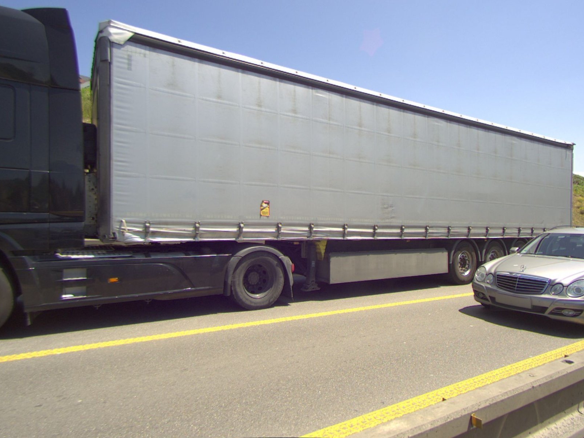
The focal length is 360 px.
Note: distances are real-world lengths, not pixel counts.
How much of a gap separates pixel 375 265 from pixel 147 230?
14.7 feet

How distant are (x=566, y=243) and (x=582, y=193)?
47309 millimetres

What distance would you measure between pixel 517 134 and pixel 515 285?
5923 millimetres

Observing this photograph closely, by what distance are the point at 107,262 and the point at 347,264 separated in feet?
14.4

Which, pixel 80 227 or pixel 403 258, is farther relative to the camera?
pixel 403 258

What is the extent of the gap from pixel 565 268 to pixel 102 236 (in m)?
6.66

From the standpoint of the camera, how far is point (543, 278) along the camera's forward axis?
579cm

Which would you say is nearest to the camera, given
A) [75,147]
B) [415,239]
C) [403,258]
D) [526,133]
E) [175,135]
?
[75,147]

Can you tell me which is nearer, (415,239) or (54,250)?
(54,250)

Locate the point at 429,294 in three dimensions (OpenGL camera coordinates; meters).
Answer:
(2.78, -1.47, -7.33)

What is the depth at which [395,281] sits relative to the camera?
28.9 ft

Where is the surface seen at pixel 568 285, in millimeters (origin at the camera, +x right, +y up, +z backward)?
(4276, -994, -5609)

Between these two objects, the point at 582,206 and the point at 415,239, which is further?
the point at 582,206

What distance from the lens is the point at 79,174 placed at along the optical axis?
182 inches

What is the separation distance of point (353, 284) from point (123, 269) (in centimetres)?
483

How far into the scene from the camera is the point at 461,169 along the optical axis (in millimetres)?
8852

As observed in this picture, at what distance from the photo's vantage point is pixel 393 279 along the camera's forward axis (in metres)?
9.02

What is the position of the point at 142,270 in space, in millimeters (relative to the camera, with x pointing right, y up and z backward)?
(-2175, -724, -5208)

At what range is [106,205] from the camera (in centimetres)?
475

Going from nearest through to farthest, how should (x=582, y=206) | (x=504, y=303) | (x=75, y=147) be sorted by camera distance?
1. (x=75, y=147)
2. (x=504, y=303)
3. (x=582, y=206)

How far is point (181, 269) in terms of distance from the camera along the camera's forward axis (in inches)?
204

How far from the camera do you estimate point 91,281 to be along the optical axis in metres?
5.35

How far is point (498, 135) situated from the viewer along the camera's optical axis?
31.8 feet
